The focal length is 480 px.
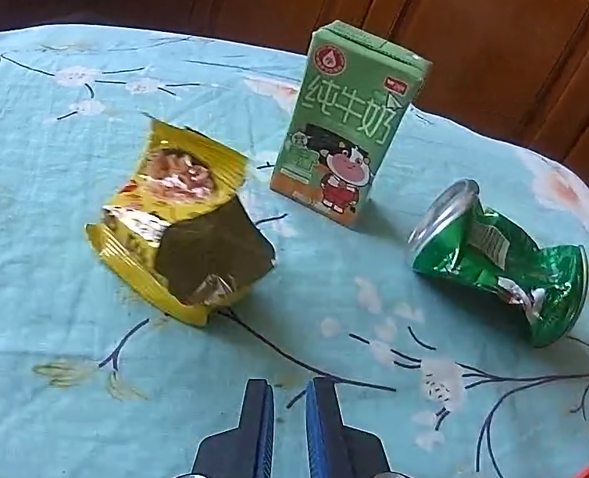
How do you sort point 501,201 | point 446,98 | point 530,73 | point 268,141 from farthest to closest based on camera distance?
1. point 446,98
2. point 530,73
3. point 501,201
4. point 268,141

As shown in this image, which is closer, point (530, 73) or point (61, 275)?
point (61, 275)

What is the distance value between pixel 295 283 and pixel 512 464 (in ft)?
0.414

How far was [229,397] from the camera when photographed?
167 millimetres

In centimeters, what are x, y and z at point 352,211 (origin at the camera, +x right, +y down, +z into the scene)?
(2.9, -1.4, 24.0)

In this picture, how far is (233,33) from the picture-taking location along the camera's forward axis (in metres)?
1.107

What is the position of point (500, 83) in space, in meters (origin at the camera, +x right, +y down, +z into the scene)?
(0.367, -0.282, 0.789)

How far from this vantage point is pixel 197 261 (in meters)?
0.161

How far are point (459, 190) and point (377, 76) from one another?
0.216ft

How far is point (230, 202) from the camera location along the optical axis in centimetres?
16.1

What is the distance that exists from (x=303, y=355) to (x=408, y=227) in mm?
109

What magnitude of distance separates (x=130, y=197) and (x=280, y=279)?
0.255 feet

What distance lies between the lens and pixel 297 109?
21.7 centimetres

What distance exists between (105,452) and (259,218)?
0.130m

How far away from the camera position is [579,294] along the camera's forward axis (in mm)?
191

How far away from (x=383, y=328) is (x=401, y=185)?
11.1 cm

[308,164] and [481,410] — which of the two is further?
[308,164]

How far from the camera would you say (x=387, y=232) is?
25.7cm

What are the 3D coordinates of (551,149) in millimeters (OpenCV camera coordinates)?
(459, -165, 779)

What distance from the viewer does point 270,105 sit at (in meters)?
0.310

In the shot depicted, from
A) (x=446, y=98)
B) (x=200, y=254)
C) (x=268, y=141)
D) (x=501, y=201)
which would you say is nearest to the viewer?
(x=200, y=254)

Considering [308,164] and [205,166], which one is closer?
[205,166]

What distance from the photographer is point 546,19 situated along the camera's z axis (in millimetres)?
680
